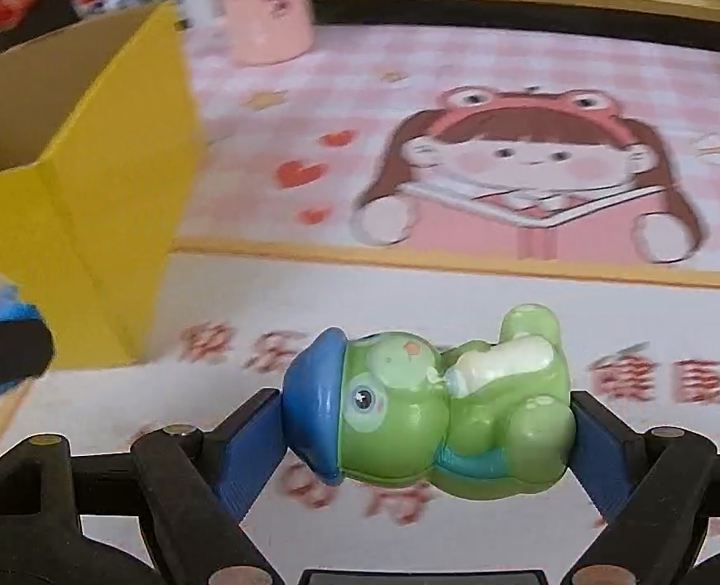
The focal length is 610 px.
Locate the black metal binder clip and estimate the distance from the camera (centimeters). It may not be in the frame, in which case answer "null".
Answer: null
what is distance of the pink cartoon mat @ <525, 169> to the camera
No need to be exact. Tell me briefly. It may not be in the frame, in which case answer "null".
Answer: About 38cm from the camera.
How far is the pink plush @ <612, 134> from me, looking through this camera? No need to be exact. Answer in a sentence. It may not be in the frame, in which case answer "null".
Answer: null
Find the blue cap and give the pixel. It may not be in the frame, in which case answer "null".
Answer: <319, 405>
